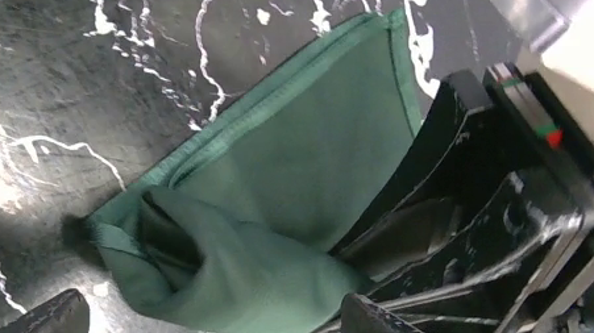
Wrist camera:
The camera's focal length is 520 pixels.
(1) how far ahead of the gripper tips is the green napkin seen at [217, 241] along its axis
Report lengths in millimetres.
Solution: about 35 millimeters
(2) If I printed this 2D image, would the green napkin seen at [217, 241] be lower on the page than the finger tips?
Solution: no
